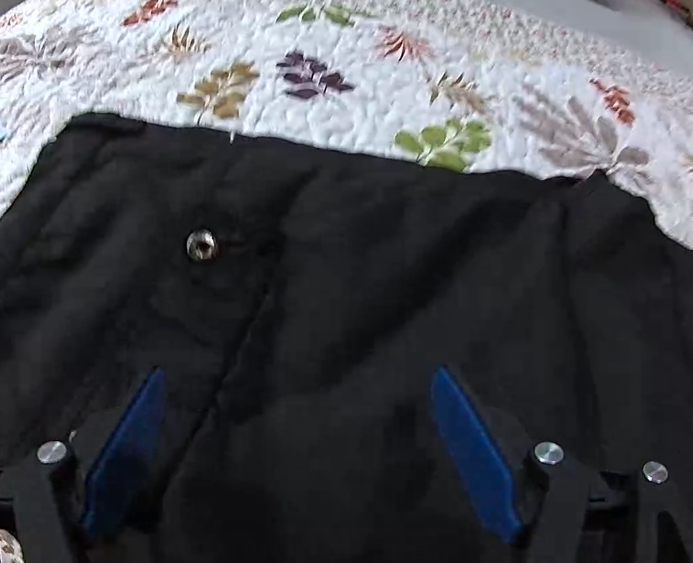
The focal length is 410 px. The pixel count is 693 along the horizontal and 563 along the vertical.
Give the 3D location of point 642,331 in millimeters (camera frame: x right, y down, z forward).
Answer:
(155, 26, 172)

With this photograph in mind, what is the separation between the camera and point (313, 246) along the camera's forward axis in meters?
0.168

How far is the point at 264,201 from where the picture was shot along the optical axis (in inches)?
6.80

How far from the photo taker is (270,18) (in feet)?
1.383

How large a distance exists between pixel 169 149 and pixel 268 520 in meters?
0.168

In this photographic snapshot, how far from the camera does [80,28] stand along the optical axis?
14.96 inches

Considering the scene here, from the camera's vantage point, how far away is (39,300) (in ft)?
0.442

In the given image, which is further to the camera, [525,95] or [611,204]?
[525,95]

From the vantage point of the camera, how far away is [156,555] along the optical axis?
0.104 meters

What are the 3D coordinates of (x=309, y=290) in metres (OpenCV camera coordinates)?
(-0.014, 0.003, 0.160)

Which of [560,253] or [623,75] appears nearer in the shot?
[560,253]

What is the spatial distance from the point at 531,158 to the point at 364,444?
0.296 meters

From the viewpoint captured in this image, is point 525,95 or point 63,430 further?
point 525,95

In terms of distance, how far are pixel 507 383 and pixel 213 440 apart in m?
0.113

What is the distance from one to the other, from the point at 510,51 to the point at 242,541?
0.595m

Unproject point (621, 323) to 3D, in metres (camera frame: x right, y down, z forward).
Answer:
(0.138, 0.022, 0.171)

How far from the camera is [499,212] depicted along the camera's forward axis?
192 mm

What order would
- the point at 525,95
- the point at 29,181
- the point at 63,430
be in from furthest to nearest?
the point at 525,95, the point at 29,181, the point at 63,430

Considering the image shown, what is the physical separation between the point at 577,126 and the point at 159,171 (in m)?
0.418

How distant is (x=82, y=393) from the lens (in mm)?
124

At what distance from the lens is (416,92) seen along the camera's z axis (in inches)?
14.04

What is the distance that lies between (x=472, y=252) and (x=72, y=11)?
65.4 centimetres

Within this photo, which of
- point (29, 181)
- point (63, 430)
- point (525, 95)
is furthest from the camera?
point (525, 95)
